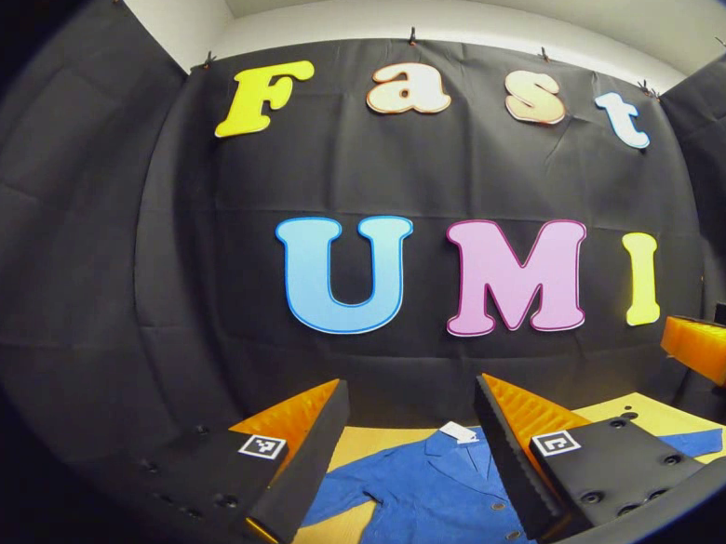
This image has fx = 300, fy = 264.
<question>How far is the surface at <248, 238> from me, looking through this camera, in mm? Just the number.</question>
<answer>766</answer>
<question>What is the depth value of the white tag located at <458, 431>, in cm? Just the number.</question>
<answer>67.1</answer>
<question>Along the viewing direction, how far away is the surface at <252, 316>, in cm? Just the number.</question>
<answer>77.1</answer>
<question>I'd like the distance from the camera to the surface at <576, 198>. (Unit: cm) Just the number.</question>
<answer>67.7</answer>
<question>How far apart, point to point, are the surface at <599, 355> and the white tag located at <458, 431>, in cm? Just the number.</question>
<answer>50.1</answer>
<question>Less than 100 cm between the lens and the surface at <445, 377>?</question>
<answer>yes</answer>
